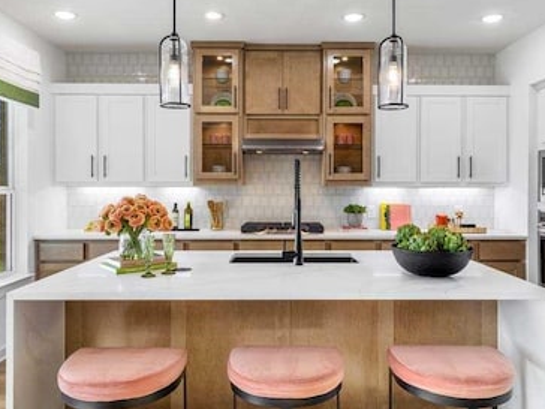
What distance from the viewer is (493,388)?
1751 mm

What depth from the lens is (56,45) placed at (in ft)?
15.9

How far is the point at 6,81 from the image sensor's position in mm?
3778

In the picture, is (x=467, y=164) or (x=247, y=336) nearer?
(x=247, y=336)

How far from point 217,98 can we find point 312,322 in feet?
9.49

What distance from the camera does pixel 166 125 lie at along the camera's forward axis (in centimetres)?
479

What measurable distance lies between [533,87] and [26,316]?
424 cm

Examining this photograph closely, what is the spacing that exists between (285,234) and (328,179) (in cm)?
69

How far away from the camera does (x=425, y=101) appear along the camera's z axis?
4738mm

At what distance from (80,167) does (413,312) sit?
142 inches

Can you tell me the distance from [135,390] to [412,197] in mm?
3823

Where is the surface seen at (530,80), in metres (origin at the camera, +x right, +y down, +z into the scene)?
(2.26, -1.09, 4.28)

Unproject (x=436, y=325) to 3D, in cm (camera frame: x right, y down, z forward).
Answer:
(77, 57, 238)

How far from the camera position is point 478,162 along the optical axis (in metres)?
4.75

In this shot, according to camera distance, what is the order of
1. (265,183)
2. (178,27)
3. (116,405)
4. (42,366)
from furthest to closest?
(265,183), (178,27), (42,366), (116,405)

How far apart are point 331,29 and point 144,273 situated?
2.83 metres

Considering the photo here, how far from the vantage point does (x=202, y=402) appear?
96.1 inches

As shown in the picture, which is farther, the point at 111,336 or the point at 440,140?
the point at 440,140

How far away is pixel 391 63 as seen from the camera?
223 cm

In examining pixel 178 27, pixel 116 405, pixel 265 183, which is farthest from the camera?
pixel 265 183

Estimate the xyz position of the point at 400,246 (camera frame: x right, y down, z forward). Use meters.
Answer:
(0.58, 0.19, 2.26)

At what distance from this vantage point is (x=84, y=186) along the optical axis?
4.95m

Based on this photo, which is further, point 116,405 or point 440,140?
point 440,140
